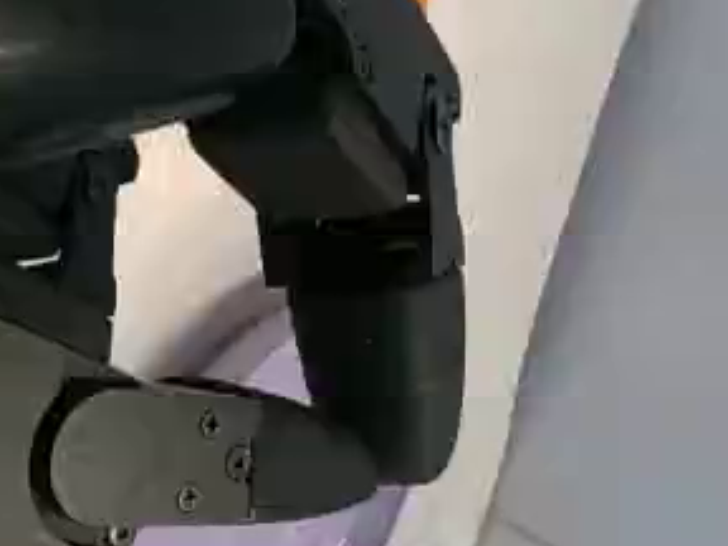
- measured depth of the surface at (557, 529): 62.4 centimetres
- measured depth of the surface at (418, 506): 54.3 centimetres
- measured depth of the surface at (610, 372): 58.5 centimetres
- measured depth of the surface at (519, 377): 62.3 centimetres
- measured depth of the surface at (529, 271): 56.0 centimetres
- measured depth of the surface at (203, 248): 28.0 centimetres
